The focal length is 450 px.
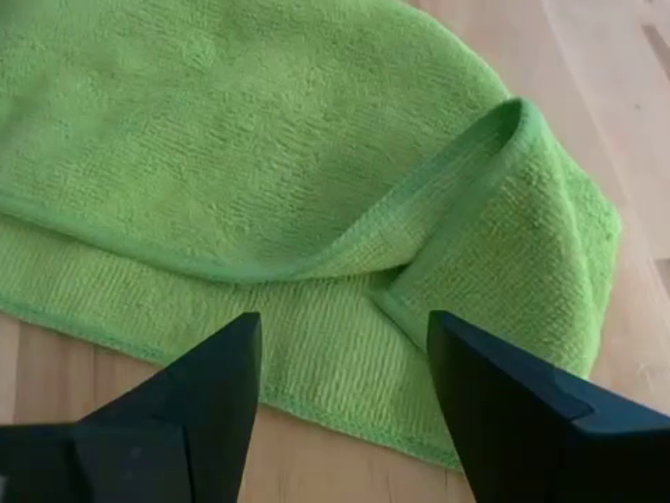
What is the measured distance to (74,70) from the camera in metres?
0.171

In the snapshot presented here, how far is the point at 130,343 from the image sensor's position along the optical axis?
13.8 centimetres

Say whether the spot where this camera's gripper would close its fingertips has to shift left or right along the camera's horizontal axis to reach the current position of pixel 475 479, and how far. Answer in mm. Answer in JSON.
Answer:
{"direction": "right", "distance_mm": 22}

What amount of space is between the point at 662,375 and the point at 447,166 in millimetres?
102

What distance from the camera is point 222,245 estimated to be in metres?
0.153

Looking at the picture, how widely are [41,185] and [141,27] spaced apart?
80 mm

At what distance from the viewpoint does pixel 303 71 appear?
18.4 cm

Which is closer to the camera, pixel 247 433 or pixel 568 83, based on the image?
pixel 247 433

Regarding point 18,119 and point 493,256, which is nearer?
point 493,256

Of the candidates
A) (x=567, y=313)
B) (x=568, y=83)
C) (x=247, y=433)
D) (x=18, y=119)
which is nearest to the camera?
(x=247, y=433)

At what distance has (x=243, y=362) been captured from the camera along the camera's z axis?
0.275 ft

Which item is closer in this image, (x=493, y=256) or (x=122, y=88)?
(x=493, y=256)

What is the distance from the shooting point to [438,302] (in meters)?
0.144

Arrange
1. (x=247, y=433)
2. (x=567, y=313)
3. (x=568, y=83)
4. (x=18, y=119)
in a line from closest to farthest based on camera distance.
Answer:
(x=247, y=433)
(x=567, y=313)
(x=18, y=119)
(x=568, y=83)

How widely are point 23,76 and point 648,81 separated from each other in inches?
10.23

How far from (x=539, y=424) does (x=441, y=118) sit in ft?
0.445

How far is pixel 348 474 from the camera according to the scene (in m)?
0.133

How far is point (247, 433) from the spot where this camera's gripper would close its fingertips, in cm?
3.3

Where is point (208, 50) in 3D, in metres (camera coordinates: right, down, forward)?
(-0.052, -0.082, 0.182)

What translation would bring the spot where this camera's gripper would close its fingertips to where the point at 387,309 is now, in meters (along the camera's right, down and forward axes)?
(0.013, 0.000, 0.039)

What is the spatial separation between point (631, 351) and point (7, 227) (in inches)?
8.48

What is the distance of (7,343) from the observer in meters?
0.133

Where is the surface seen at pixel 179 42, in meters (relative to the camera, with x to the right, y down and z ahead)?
(-0.064, -0.086, 0.182)

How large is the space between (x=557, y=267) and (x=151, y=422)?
0.377ft

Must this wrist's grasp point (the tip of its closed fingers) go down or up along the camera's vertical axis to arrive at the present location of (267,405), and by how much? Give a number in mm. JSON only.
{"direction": "down", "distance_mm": 28}

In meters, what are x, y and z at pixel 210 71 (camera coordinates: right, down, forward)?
(-0.050, -0.072, 0.178)

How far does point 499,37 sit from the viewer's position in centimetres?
20.4
